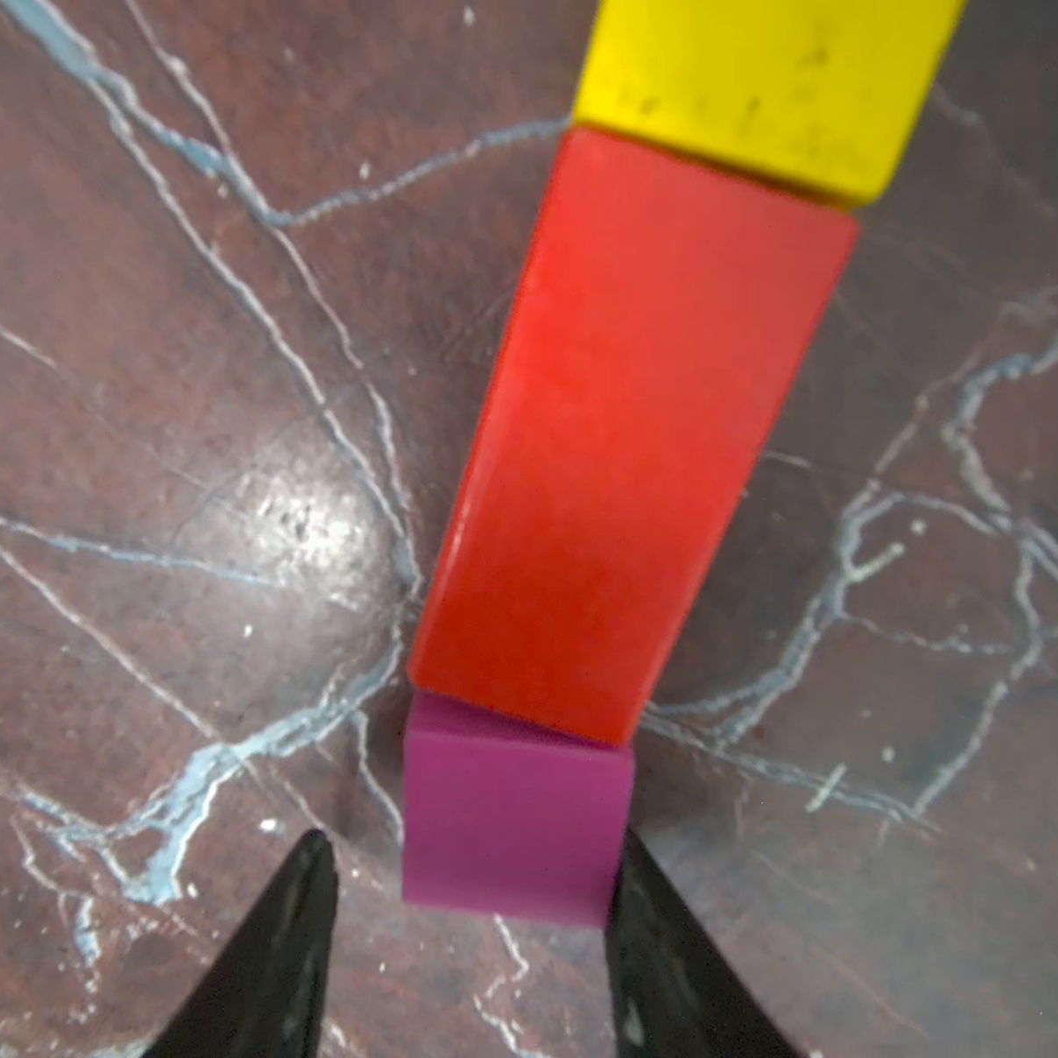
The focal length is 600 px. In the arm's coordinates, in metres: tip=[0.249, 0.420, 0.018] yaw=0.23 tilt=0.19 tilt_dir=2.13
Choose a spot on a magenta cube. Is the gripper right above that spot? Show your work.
Magenta cube: pixel (516, 791)
Where the gripper would land: (468, 859)
Error right in the image ≈ 0.006 m
Error up in the image ≈ 0.023 m
Image right, in the arm's axes = (cos(yaw), sin(yaw)) = (cos(0.23), sin(0.23)) = (0.974, 0.228)
Image up, in the arm's axes = (-sin(yaw), cos(yaw)) = (-0.228, 0.974)
Move = error right × image right + error up × image up = 0.006 × (0.974, 0.228) + 0.023 × (-0.228, 0.974) = (0.001, 0.024) m
New position = tip + move = (0.249, 0.420) + (0.001, 0.024) = (0.250, 0.444) m
Distance to move = √(0.001² + 0.024²) = 0.024 m
Lined up (within 0.02 m)? 0.024 ≥ 0.02, so no
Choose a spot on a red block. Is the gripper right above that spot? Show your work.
Red block: pixel (681, 270)
Where the gripper would land: (468, 859)
Error right in the image ≈ 0.021 m
Error up in the image ≈ 0.081 m
Image right, in the arm's axes = (cos(yaw), sin(yaw)) = (cos(0.23), sin(0.23)) = (0.974, 0.228)
Image up, in the arm's axes = (-sin(yaw), cos(yaw)) = (-0.228, 0.974)
Move = error right × image right + error up × image up = 0.021 × (0.974, 0.228) + 0.081 × (-0.228, 0.974) = (0.002, 0.084) m
New position = tip + move = (0.249, 0.420) + (0.002, 0.084) = (0.251, 0.504) m
Distance to move = √(0.002² + 0.084²) = 0.084 m
Lined up (within 0.02 m)? 0.084 ≥ 0.02, so no
